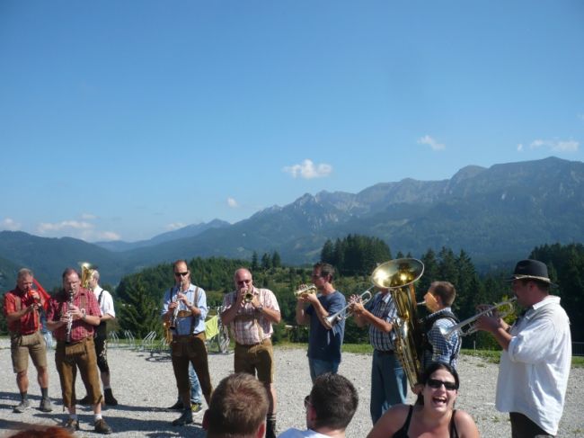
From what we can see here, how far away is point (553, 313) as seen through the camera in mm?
3814

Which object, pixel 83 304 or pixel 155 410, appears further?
pixel 155 410

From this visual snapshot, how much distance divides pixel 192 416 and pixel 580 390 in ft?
24.3

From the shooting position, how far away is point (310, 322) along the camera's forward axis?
633cm

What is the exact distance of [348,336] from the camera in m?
56.6

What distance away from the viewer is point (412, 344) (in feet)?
15.5

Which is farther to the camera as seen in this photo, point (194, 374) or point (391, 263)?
point (194, 374)

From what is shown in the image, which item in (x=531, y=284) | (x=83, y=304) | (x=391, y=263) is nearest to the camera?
(x=531, y=284)

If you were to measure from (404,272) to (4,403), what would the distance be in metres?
7.30

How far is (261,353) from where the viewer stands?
6141 millimetres

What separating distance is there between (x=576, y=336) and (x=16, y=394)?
184 feet

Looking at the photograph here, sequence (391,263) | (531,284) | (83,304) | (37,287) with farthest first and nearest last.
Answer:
(37,287), (83,304), (391,263), (531,284)

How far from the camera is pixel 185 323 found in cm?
675

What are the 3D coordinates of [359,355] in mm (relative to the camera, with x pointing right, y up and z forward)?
(1835, -3695, 13258)

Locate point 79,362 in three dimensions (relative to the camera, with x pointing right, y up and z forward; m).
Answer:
(-2.77, -1.86, 6.39)

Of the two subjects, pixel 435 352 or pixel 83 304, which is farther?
pixel 83 304

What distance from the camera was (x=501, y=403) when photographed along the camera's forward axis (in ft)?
13.2

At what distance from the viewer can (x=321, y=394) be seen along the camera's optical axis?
307cm

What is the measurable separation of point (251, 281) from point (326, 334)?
1151mm

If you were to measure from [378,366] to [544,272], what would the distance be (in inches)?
86.0

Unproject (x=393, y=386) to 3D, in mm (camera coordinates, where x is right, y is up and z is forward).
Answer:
(1091, -1788, 5242)

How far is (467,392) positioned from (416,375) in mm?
5180

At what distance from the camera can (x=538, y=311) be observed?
3.88 m
